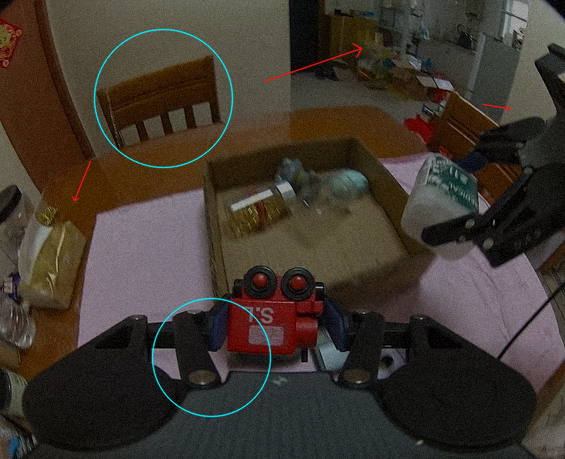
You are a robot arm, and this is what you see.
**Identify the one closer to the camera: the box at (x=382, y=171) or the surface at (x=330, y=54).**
the box at (x=382, y=171)

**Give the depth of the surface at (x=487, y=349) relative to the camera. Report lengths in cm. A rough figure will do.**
24 cm

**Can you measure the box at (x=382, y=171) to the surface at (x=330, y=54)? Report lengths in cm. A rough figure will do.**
364 cm

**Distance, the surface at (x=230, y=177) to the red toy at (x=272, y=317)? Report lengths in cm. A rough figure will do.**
32 cm

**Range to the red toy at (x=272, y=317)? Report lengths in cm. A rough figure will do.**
13 cm

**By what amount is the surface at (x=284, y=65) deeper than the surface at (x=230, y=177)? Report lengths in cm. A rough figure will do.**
136 cm

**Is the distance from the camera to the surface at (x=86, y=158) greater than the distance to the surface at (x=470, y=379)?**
yes

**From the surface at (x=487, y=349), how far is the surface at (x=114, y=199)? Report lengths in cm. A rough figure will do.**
66 cm

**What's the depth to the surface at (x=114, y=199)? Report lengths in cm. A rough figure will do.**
43 cm

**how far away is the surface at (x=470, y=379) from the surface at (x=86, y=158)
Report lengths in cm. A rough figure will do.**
248 cm

